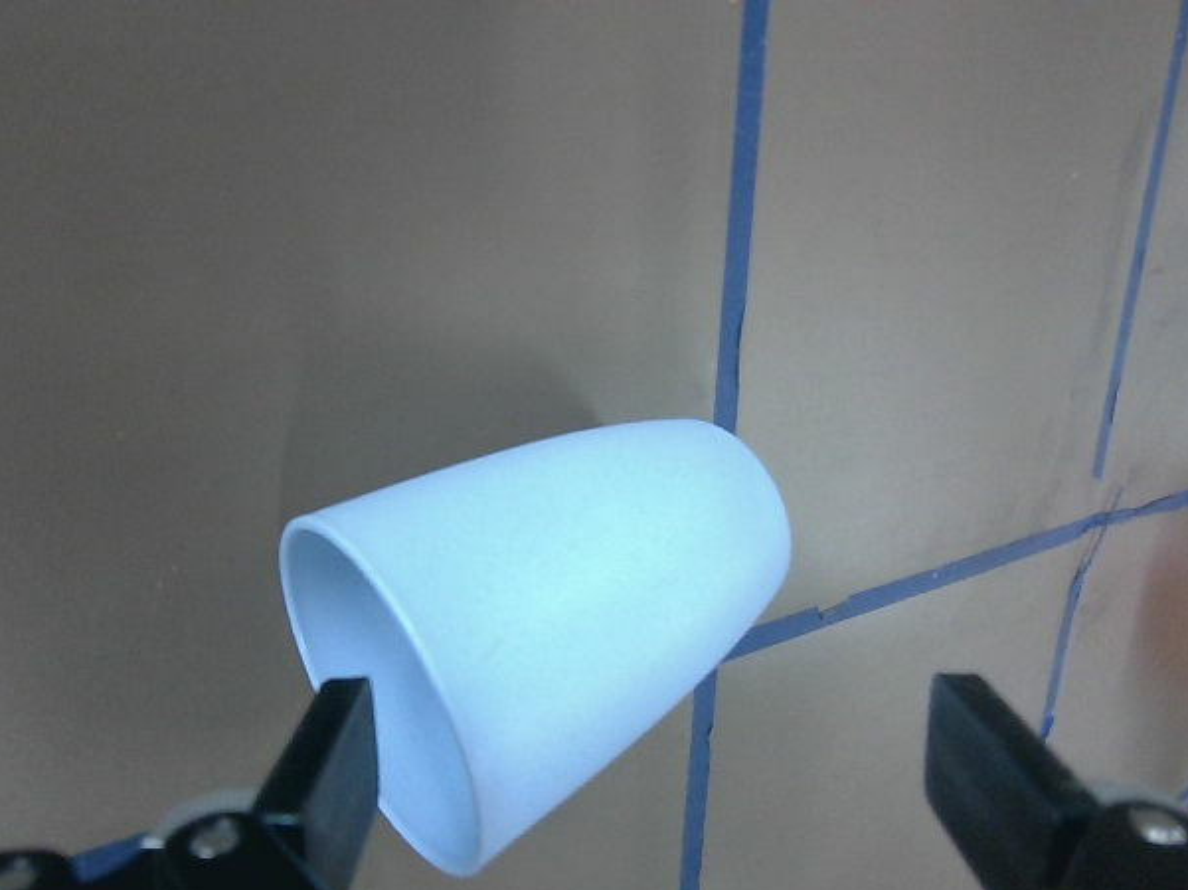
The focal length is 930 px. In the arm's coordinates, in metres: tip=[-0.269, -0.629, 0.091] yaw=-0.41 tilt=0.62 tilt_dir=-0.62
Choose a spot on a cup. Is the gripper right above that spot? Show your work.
Cup: at (530, 598)
Spot straight below the gripper: (583, 647)
Gap right in the image ≈ -0.008 m
Gap up in the image ≈ 0.011 m
Image right, in the arm's axes = (cos(yaw), sin(yaw)) = (cos(-0.41), sin(-0.41)) = (0.917, -0.399)
Image up, in the arm's axes = (-sin(yaw), cos(yaw)) = (0.399, 0.917)
Move = gap right · image right + gap up · image up = -0.008 · (0.917, -0.399) + 0.011 · (0.399, 0.917) = (-0.003, 0.013) m
Goal = tip + move = (-0.269, -0.629) + (-0.003, 0.013) = (-0.272, -0.616) m
Distance to move = √((-0.003)² + 0.013²) = 0.013 m
Lined up (within 0.02 m)? 0.013 < 0.02, so yes
